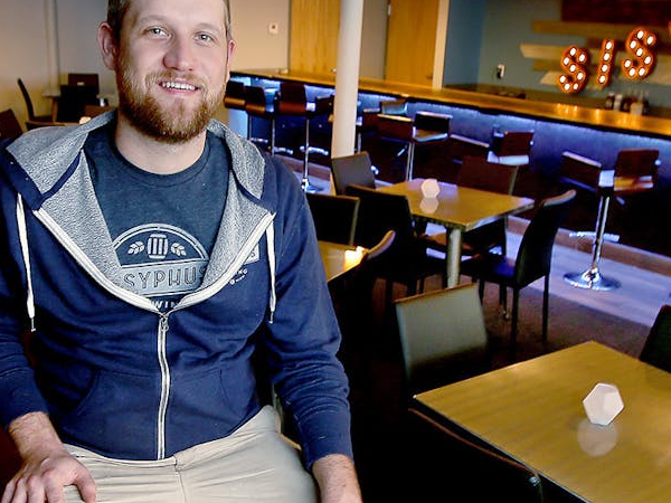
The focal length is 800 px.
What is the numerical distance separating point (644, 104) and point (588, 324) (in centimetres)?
509

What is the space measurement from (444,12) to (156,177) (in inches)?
381

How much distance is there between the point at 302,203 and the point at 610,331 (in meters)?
3.66

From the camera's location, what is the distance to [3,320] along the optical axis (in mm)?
1501

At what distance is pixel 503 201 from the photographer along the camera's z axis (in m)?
4.65

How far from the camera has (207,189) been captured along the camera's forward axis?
1562 millimetres

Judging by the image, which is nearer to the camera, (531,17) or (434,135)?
(434,135)

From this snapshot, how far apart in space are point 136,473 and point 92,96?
30.7 feet

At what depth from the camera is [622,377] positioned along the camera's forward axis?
2443 millimetres

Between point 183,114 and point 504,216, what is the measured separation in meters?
3.36

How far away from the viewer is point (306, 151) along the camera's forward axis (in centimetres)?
797

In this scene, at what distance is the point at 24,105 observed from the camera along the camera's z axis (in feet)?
37.3

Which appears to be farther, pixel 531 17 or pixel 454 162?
pixel 531 17

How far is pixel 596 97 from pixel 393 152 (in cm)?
424

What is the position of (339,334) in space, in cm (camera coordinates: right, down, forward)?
(1, 18, 170)

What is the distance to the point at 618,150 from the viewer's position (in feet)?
20.5

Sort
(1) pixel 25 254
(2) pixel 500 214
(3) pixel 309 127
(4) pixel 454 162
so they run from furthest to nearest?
1. (3) pixel 309 127
2. (4) pixel 454 162
3. (2) pixel 500 214
4. (1) pixel 25 254

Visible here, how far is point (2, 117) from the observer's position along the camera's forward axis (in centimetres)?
639

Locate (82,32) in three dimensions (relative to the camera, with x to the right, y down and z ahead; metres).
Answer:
(-3.74, -3.19, 11.77)

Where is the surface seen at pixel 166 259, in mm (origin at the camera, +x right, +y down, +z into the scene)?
(-323, 17, 1495)

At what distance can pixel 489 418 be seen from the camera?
2129 millimetres

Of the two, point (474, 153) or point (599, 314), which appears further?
point (474, 153)

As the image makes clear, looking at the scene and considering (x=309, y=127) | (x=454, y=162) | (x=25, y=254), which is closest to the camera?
(x=25, y=254)
